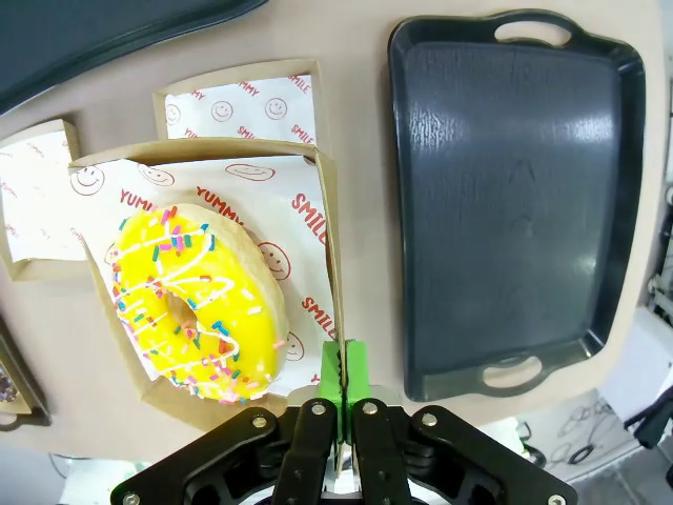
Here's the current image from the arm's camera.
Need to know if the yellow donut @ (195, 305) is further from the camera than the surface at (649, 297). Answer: no
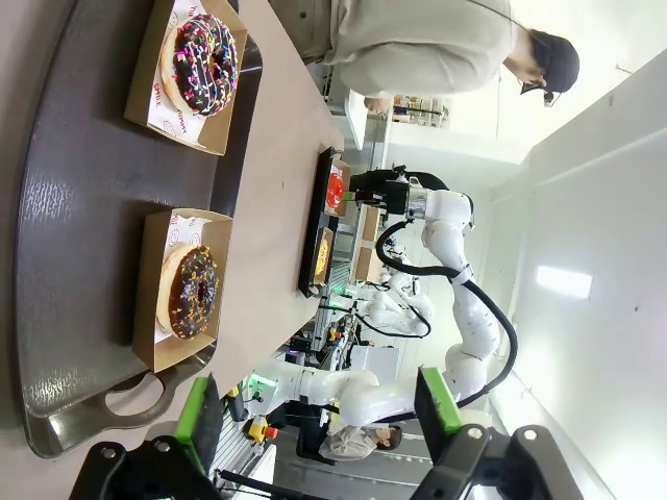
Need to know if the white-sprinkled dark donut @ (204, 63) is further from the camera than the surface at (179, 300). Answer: no
